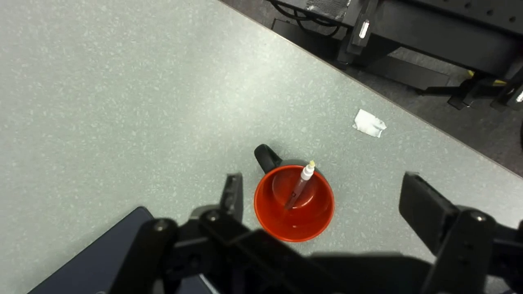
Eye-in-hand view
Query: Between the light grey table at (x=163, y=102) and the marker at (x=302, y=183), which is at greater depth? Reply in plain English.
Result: In terms of distance to the camera, between the light grey table at (x=163, y=102) and the marker at (x=302, y=183) the larger belongs to the light grey table.
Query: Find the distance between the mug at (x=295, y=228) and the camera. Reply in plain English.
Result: From where the picture was taken, the mug at (x=295, y=228) is about 14.4 inches away.
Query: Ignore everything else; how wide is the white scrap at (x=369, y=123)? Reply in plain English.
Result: The span of the white scrap at (x=369, y=123) from edge to edge is 1.0 inches.
